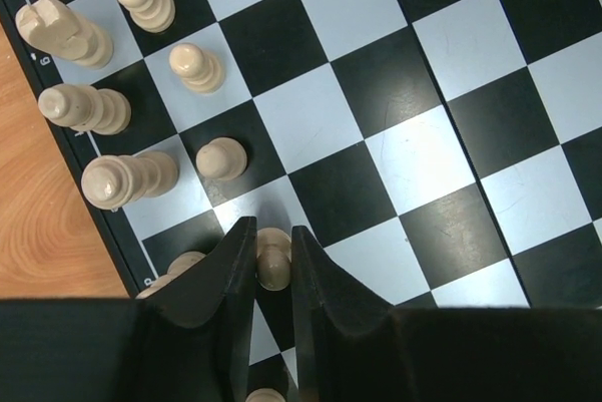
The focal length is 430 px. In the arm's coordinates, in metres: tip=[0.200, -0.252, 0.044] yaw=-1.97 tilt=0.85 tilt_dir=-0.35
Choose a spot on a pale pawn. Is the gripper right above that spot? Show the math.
Pale pawn: at (194, 63)
Where the gripper would land: (273, 231)
Gap right in the image ≈ -0.025 m
Gap up in the image ≈ 0.055 m
Image right, in the arm's axes = (cos(yaw), sin(yaw)) = (cos(-1.97), sin(-1.97)) = (-0.389, -0.921)
Image up, in the arm's axes = (-sin(yaw), cos(yaw)) = (0.921, -0.389)
Move = gap right * image right + gap up * image up = -0.025 * (-0.389, -0.921) + 0.055 * (0.921, -0.389) = (0.060, 0.002) m
Goal = tip + move = (0.200, -0.252) + (0.060, 0.002) = (0.260, -0.250) m
Length of the move = sqrt(0.060^2 + 0.002^2) = 0.060 m
Lined up (within 0.02 m)? 0.060 >= 0.02, so no
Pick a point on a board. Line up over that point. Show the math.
Board: at (449, 103)
Where the gripper would land: (273, 231)
Gap right in the image ≈ 0.064 m
Gap up in the image ≈ 0.047 m
Image right, in the arm's axes = (cos(yaw), sin(yaw)) = (cos(-1.97), sin(-1.97)) = (-0.389, -0.921)
Image up, in the arm's axes = (-sin(yaw), cos(yaw)) = (0.921, -0.389)
Move = gap right * image right + gap up * image up = 0.064 * (-0.389, -0.921) + 0.047 * (0.921, -0.389) = (0.018, -0.077) m
Goal = tip + move = (0.200, -0.252) + (0.018, -0.077) = (0.218, -0.329) m
Length of the move = sqrt(0.018^2 + (-0.077)^2) = 0.079 m
Lined up before the move (within 0.02 m)? 0.079 >= 0.02, so no
